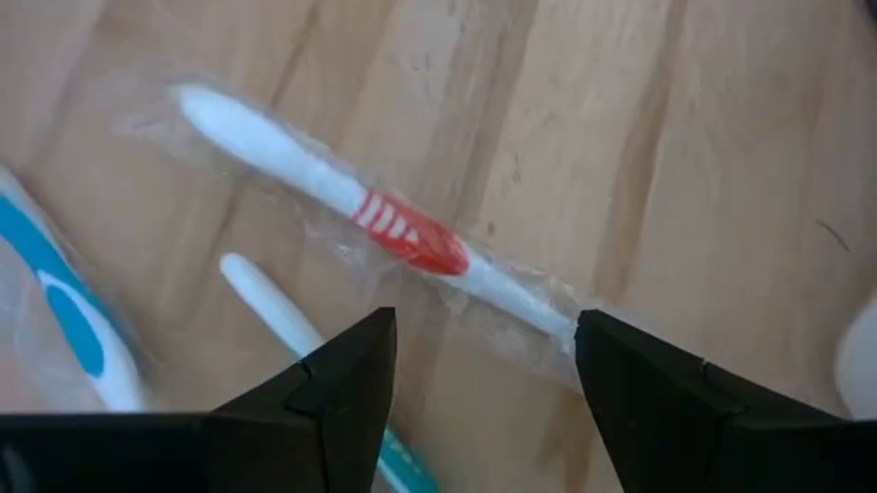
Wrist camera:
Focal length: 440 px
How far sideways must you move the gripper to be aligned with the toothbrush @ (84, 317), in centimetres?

10.0 left

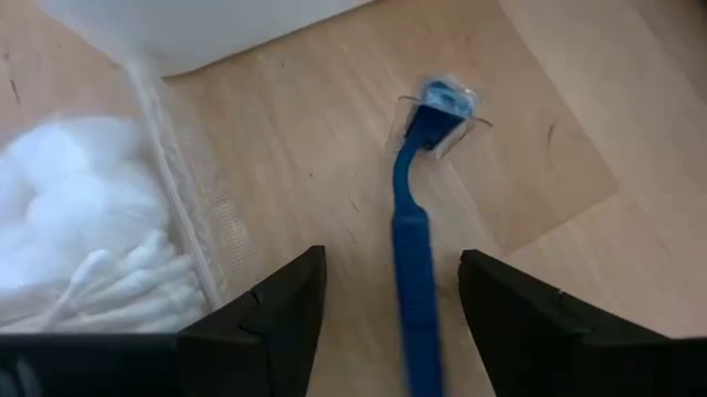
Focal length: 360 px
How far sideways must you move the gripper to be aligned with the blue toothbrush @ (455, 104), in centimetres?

2.0 right

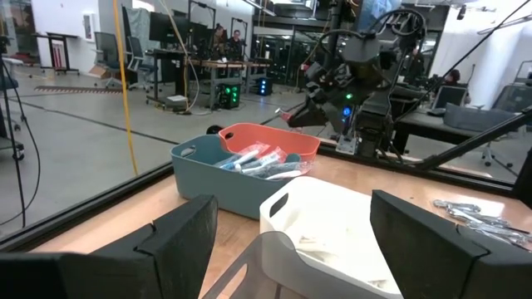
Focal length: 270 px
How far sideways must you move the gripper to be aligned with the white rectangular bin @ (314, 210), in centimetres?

5.5 right

